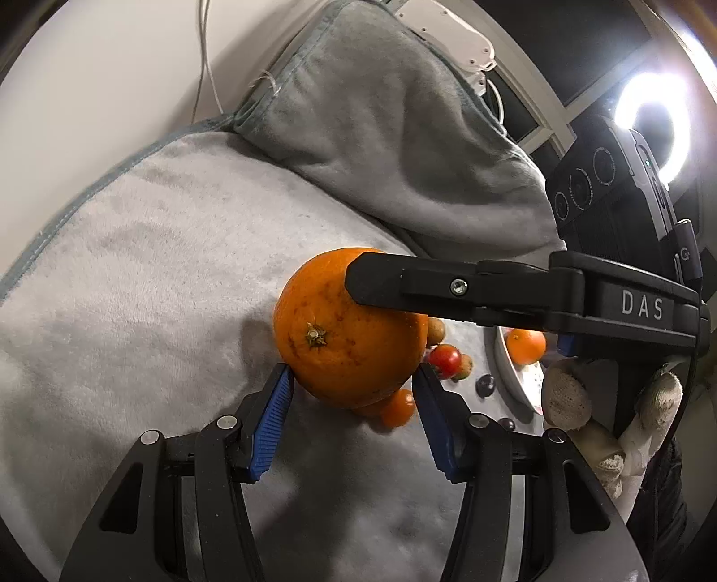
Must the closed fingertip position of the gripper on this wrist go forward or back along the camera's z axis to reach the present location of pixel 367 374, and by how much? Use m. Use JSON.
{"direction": "back", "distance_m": 0.030}

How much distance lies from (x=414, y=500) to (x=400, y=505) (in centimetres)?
1.3

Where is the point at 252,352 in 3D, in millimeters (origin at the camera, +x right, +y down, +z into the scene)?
(-53, 29, 137)

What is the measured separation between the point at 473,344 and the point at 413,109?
0.934 feet

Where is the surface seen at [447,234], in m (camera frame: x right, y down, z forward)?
(0.113, -0.075, 0.311)

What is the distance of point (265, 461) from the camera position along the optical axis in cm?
7.4

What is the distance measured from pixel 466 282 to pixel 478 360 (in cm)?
27.5

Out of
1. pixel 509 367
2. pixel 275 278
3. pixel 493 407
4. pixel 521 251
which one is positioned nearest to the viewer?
pixel 275 278

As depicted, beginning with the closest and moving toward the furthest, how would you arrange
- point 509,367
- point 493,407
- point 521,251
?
point 493,407
point 509,367
point 521,251

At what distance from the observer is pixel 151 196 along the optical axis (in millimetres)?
136

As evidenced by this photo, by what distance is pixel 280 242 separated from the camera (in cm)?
19.5

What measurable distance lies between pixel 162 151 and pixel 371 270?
19.6 centimetres

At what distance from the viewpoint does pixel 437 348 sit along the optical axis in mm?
231

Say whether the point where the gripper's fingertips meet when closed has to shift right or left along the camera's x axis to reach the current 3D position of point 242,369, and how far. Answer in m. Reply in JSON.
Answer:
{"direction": "left", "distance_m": 0.055}

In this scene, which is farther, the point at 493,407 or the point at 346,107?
the point at 493,407

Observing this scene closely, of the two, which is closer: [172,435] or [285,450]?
[172,435]

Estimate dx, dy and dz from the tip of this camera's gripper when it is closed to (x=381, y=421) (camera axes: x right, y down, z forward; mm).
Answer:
(18, 46, 35)

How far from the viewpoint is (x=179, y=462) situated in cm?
5.9

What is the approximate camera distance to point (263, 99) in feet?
0.585

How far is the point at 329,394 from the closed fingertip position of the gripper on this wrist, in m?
0.025

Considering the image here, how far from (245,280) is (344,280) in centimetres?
8.0

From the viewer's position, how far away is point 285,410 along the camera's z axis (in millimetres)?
105

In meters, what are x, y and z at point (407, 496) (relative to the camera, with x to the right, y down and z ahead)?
(0.035, 0.128, 0.140)

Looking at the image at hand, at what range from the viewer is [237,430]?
0.235 ft

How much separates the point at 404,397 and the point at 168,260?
0.167 metres

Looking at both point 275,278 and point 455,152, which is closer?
point 275,278

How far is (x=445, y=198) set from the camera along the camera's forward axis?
0.973 ft
